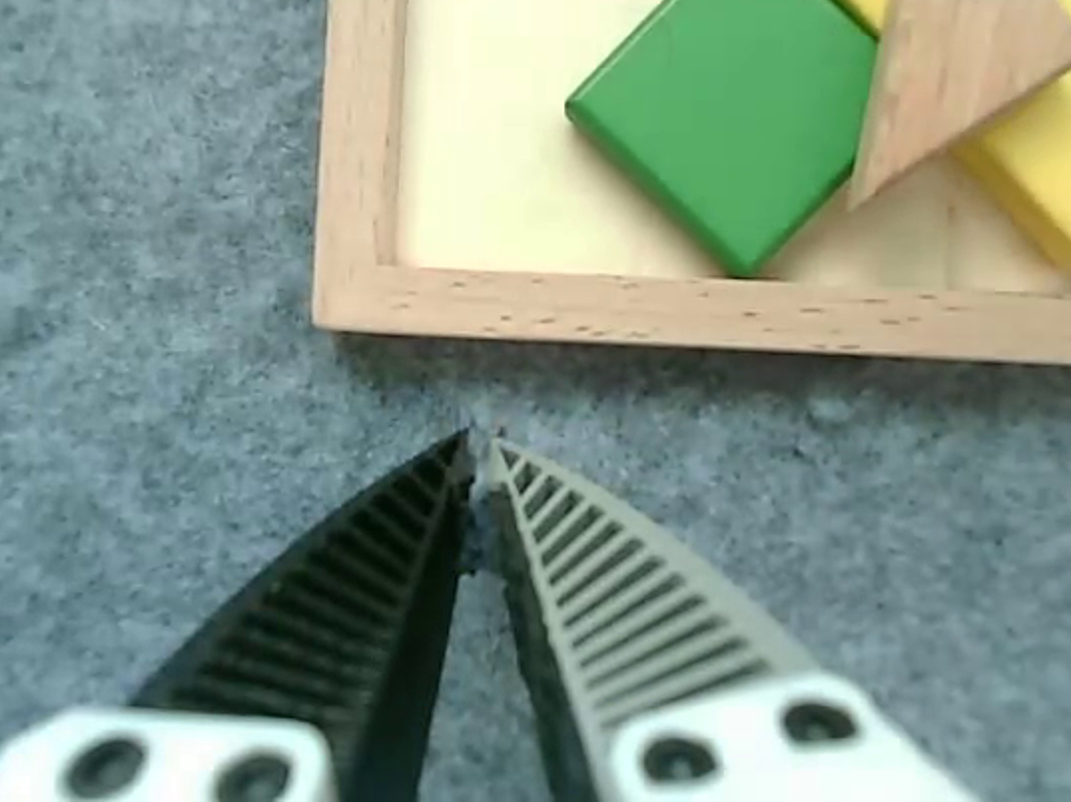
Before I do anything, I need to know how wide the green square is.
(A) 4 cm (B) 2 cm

(A)

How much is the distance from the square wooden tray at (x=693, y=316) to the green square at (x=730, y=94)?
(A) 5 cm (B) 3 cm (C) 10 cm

(B)

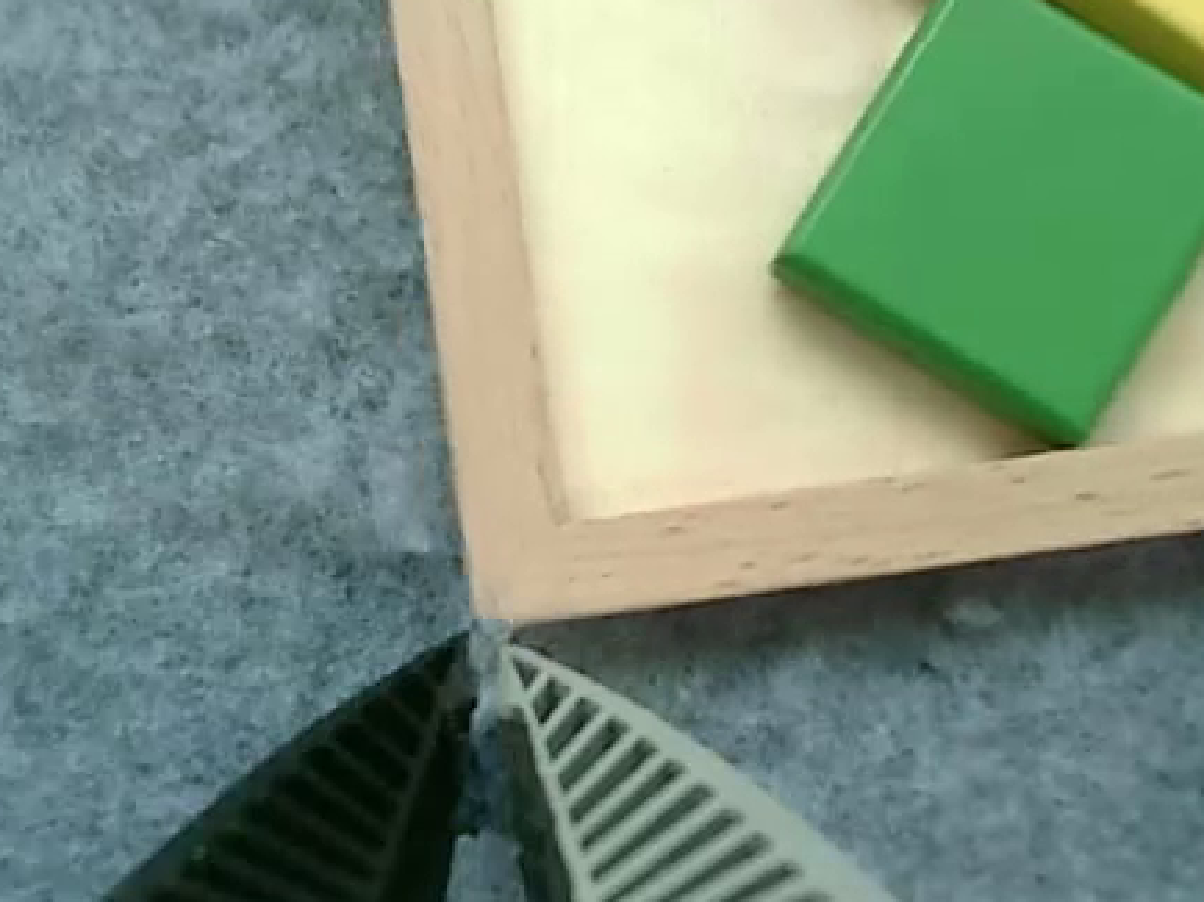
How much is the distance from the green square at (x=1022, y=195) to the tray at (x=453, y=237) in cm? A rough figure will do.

6 cm

